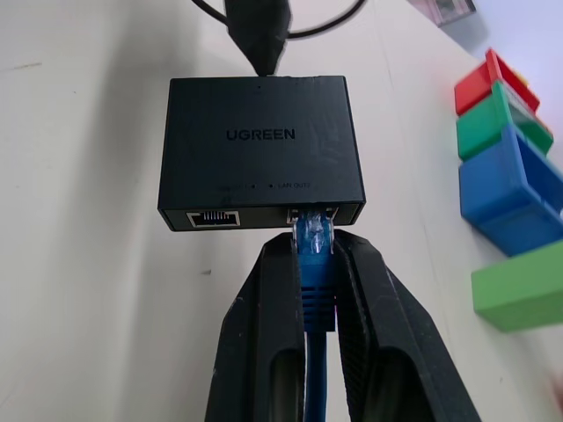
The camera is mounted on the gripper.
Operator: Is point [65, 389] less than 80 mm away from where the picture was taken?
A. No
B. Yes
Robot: A. No
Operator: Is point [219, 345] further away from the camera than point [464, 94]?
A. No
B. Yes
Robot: A. No
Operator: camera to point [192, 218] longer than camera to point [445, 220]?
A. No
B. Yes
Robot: A. No
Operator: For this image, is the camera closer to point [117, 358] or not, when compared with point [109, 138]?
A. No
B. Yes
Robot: B. Yes
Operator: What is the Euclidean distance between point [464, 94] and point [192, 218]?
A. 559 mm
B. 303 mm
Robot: A. 559 mm
